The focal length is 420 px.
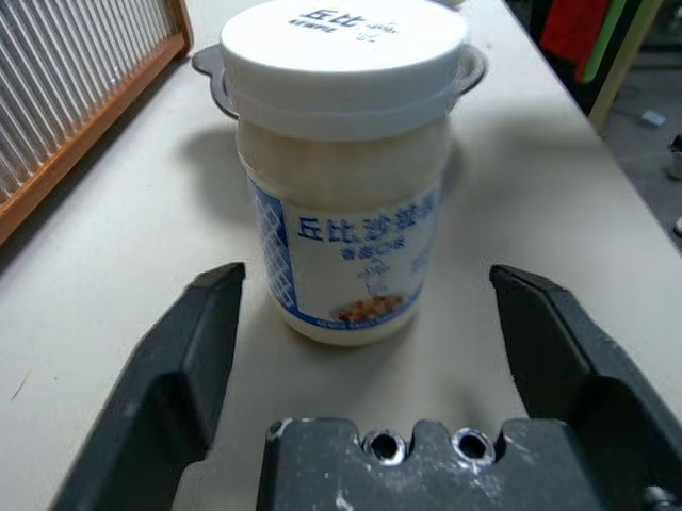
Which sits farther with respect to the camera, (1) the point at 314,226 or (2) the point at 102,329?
(2) the point at 102,329

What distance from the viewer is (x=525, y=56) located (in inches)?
11.79

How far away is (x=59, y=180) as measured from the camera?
0.202 metres

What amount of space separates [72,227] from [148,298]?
63 mm

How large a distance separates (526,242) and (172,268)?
0.139 metres

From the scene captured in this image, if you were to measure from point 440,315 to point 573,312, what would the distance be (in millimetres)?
59

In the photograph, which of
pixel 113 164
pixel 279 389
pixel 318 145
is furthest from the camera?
pixel 113 164

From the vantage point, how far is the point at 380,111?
0.083 m

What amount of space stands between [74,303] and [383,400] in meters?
0.117

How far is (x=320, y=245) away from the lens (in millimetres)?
104

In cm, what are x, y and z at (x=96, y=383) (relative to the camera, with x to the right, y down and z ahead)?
(-7.5, 4.0, 12.7)

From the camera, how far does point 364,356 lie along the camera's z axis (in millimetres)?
129

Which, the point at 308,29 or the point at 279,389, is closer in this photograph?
the point at 308,29

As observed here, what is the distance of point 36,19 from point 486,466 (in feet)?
0.812

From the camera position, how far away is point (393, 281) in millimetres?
116

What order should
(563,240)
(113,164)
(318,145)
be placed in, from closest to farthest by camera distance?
(318,145) → (563,240) → (113,164)

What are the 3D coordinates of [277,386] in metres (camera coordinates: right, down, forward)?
(-0.018, 0.038, 0.122)

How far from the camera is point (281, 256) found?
0.369 feet

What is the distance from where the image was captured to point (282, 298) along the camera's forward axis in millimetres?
128

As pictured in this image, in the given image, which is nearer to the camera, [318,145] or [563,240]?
[318,145]

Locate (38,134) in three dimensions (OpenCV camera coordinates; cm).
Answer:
(-14.4, -5.8, 19.6)

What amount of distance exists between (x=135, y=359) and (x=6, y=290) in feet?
0.418

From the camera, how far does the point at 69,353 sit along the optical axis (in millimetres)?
135
